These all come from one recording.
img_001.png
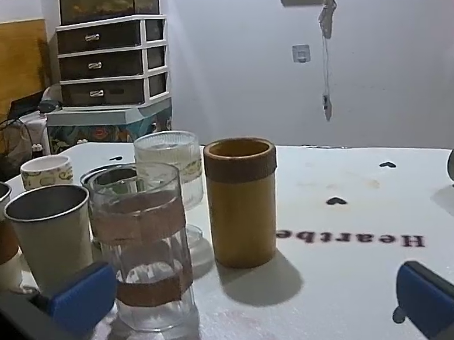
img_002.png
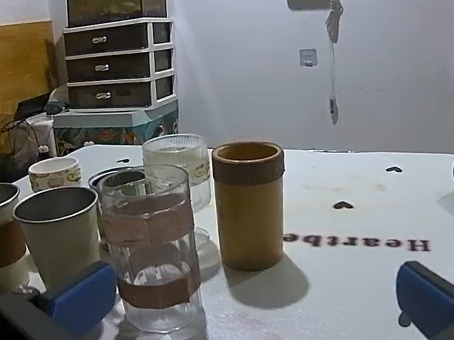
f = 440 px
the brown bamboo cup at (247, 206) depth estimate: 418 millimetres
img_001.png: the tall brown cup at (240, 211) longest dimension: 136 millimetres
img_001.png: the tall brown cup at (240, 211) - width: 66 millimetres
